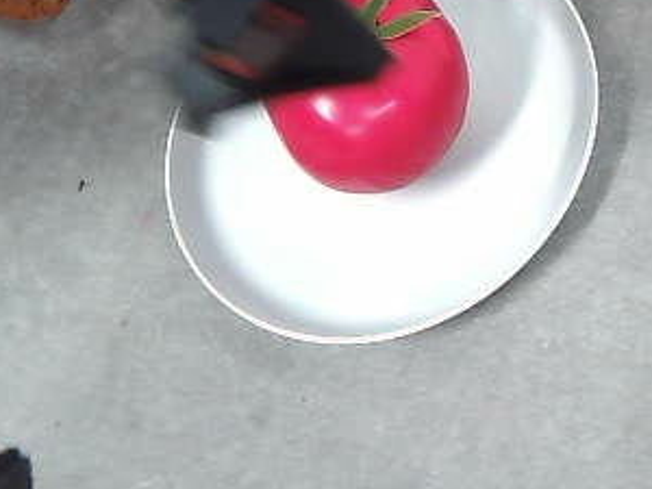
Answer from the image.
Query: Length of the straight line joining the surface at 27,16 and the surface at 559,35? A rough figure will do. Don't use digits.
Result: Twenty-seven centimetres.
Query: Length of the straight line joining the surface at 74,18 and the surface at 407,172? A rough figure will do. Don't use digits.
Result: Twenty-three centimetres.
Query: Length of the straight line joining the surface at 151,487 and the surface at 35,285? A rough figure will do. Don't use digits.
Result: Twelve centimetres.
